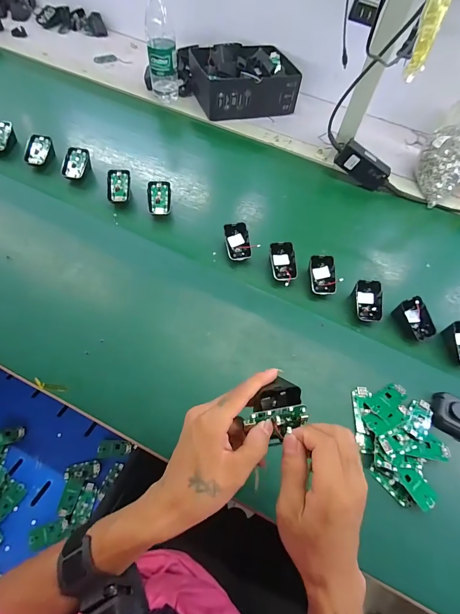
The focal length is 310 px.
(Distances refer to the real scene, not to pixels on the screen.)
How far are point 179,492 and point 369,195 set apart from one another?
72.0cm

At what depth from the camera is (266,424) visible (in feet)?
0.95

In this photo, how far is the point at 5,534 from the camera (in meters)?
0.54

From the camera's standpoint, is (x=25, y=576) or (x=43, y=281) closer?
(x=25, y=576)

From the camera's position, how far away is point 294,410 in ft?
0.99

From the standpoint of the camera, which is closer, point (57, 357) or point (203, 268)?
point (57, 357)

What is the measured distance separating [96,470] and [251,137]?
0.82 meters

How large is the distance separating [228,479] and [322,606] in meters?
0.12

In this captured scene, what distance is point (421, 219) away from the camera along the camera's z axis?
28.37 inches

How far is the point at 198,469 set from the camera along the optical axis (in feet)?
0.83

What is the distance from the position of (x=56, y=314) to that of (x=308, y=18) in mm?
1011

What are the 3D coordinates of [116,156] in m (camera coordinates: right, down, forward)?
(-0.254, -0.335, 0.689)

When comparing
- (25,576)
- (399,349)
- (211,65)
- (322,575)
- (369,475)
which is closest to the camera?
(322,575)

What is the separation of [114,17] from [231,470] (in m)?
1.44

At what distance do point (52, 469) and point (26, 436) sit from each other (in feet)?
0.29

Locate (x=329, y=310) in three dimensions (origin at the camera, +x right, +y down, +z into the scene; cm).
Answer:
(17.1, 0.6, 53.2)

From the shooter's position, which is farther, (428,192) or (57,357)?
(428,192)

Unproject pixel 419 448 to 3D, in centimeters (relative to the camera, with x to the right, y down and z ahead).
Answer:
(25.4, 18.9, 41.3)

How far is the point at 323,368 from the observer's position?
469 millimetres

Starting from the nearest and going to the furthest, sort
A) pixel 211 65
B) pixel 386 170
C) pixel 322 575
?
1. pixel 322 575
2. pixel 386 170
3. pixel 211 65

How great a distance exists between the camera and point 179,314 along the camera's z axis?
1.671ft

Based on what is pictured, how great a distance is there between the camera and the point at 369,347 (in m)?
0.51

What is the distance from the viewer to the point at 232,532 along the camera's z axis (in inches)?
22.57
